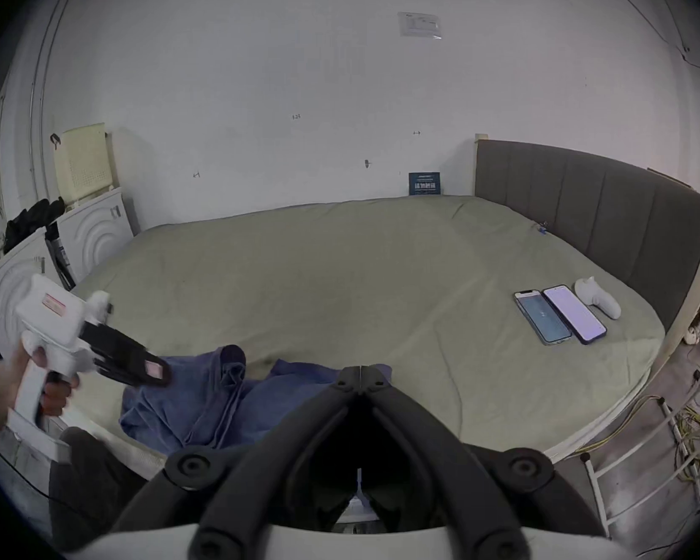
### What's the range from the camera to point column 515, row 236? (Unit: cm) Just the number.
59.9

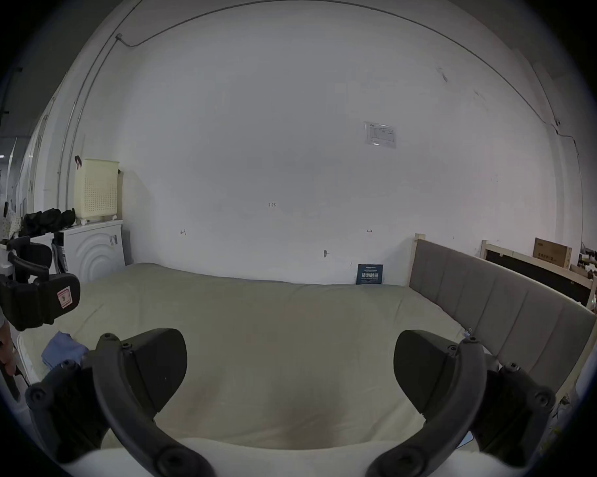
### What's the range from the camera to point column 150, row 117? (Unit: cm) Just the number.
99.4

